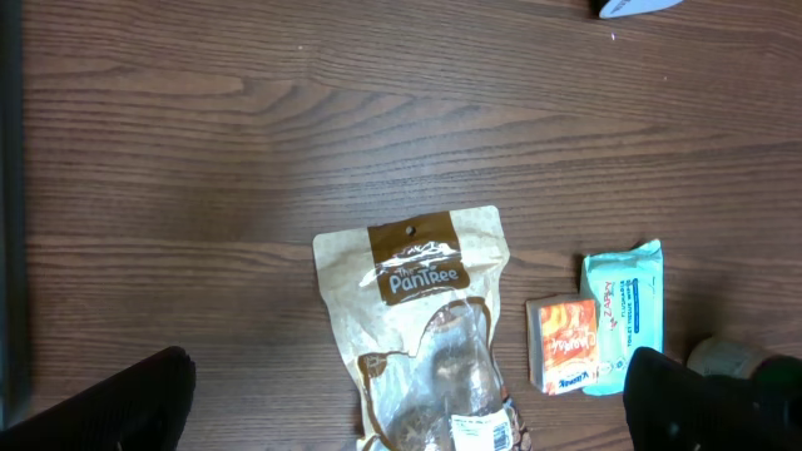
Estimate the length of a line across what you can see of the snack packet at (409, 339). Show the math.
Real span ≈ 12.7 cm
Edges: (338, 349), (494, 329)
Span in the image = √((494 − 338)² + (349 − 329)²) = 157 px
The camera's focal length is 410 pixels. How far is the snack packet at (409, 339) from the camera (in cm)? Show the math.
Depth = focal length × real span / span in the image = 410 × 12.7 / 157 = 33.2 cm
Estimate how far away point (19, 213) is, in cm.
27.4
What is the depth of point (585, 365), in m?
0.34
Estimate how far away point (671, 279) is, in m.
0.38
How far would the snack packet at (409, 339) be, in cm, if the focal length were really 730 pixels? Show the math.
Depth = focal length × real span / span in the image = 730 × 12.7 / 157 = 59.1 cm
